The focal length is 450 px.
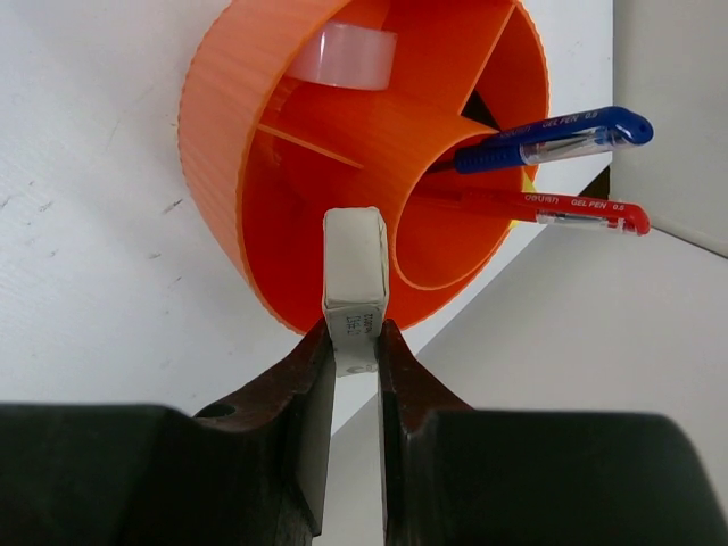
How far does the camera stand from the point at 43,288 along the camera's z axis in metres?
0.20

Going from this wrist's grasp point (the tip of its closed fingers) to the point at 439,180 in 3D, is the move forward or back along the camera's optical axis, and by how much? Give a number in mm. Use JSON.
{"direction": "forward", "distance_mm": 34}

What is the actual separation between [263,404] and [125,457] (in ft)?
0.16

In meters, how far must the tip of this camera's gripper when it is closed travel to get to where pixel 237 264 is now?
0.05

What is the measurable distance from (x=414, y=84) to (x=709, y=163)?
336 mm

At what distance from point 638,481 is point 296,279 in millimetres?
182

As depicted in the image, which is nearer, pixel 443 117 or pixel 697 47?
pixel 443 117

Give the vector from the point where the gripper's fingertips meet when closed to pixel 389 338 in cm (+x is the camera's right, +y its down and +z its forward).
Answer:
(1.0, 0.0, -2.7)

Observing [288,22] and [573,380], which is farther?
[573,380]

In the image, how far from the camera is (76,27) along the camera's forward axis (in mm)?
163

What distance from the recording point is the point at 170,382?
27.2cm

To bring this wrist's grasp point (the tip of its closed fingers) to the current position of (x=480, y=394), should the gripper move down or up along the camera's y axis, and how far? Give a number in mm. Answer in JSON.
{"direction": "down", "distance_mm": 103}

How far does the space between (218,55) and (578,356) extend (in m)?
0.40

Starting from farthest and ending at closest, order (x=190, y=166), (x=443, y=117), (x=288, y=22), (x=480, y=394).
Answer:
(x=480, y=394)
(x=190, y=166)
(x=443, y=117)
(x=288, y=22)

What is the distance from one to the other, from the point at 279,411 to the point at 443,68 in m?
0.14

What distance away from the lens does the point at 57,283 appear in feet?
0.67

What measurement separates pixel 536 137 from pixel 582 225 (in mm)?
44

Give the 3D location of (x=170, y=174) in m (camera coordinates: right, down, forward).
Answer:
(-0.097, -0.045, 0.210)

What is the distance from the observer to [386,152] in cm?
14.8

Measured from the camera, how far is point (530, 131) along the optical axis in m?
0.13

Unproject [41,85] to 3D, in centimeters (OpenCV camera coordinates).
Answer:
(-12.5, -6.9, 16.6)

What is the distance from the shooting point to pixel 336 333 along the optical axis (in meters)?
0.12

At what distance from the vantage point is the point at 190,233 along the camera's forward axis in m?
0.23

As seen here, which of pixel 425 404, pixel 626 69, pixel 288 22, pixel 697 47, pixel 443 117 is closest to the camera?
pixel 425 404

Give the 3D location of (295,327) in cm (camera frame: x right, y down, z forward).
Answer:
(-3.0, 2.2, 17.1)

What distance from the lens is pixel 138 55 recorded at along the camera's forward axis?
17.8 cm

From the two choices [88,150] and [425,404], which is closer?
[425,404]
